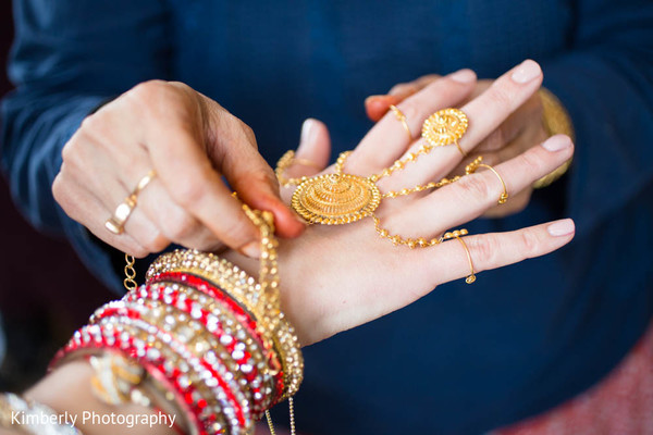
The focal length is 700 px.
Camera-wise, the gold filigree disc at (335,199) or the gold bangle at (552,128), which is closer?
The gold filigree disc
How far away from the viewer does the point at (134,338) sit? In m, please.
Roughly 0.283 m
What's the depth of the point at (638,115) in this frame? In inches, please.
Roughly 16.4 in
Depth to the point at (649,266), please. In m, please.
Roughly 0.495 m
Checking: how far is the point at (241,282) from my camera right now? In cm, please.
Roughly 30.2 cm
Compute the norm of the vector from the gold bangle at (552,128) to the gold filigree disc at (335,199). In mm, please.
Roughly 143 mm
